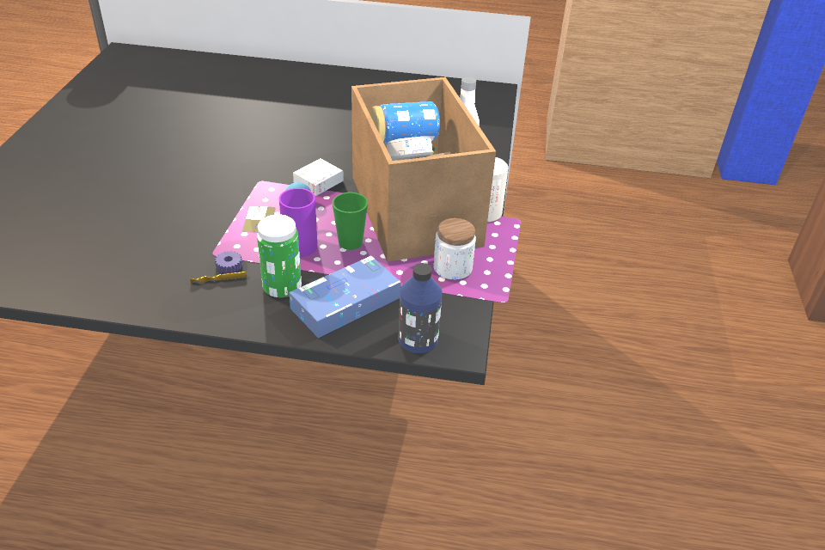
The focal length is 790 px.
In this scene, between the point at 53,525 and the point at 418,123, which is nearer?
the point at 418,123

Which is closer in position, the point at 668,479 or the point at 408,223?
the point at 408,223

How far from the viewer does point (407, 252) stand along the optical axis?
1517mm

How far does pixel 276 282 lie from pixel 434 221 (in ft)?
1.043

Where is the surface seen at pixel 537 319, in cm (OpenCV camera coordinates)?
(36.7, 13.0, 231.1)

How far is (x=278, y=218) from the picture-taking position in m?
1.373

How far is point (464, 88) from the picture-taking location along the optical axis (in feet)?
5.278

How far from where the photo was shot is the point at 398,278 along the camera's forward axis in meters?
1.482

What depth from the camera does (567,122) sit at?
2.868 m

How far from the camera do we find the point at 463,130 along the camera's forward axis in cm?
155.1

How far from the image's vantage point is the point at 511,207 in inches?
107.85

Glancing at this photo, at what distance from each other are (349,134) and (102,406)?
36.77 inches

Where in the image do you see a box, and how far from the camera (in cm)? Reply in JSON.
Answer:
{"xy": [319, 176], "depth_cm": 168.3}

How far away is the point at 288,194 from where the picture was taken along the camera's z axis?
4.896 ft

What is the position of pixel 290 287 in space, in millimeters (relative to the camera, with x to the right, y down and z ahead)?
(-219, 22, 1414)

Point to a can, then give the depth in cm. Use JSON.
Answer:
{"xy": [409, 148], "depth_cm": 146.0}

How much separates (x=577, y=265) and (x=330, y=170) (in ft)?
3.569

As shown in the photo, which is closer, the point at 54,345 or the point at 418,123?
the point at 418,123

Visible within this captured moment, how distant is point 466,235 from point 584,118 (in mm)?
1590
